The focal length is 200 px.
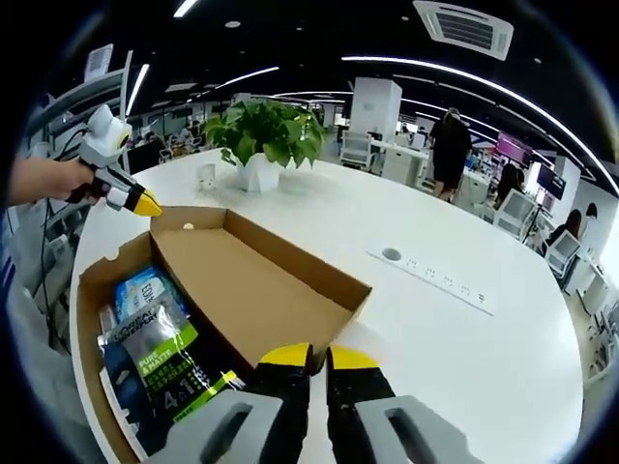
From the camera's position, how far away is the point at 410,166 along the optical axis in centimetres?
259.7

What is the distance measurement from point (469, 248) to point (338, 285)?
0.445 meters

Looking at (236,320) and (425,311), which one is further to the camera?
(425,311)

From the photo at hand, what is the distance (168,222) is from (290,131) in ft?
1.193

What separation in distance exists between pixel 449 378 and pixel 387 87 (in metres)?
5.785

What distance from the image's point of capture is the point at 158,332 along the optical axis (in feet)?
0.459

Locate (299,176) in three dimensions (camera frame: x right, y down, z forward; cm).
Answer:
(-7.3, -28.7, 77.6)

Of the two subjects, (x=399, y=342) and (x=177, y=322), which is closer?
(x=177, y=322)

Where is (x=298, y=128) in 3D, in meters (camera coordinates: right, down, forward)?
(-0.051, -0.318, 0.471)

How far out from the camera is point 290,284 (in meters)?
0.257

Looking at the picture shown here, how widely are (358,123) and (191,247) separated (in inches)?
219.79

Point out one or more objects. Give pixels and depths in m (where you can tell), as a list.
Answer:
- box (89, 295)
- green label (172, 360): 0.123 m
- blue-and-white soft pouch (145, 290): 0.206 m
- potted plant (266, 140): 0.476 m
- lid (247, 290): 0.205 m
- flat power strip (440, 280): 0.339 m

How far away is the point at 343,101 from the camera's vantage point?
5.011 meters

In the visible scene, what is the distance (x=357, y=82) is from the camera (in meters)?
3.994

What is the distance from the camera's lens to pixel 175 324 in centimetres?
15.3

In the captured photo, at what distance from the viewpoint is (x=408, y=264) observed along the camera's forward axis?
374 millimetres

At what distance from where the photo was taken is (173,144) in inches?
152.05

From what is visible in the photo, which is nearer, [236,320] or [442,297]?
[236,320]
